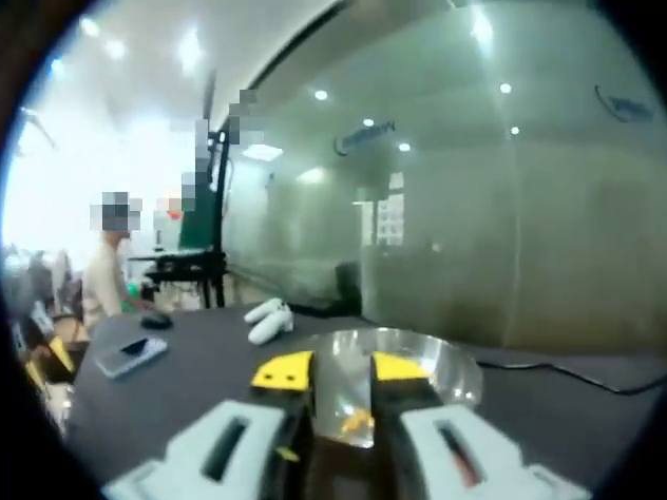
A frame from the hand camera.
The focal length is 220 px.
Is point (211, 212) less than 30 centimeters out from the lens? (yes/no)
No

how far away is point (291, 244) from the camera in this shot
Reply in plain English.
Its depth is about 93.0 centimeters.

Verify: point (253, 215) has smaller depth from the camera than point (269, 203). (yes/no)
No

Checking: how far is point (272, 147) from my camera right now? Reply in plain English.
Close to 105.6 centimeters.

Tell me the distance from the camera to point (224, 301). Reply in plain English.
Estimated at 80.1 centimeters.

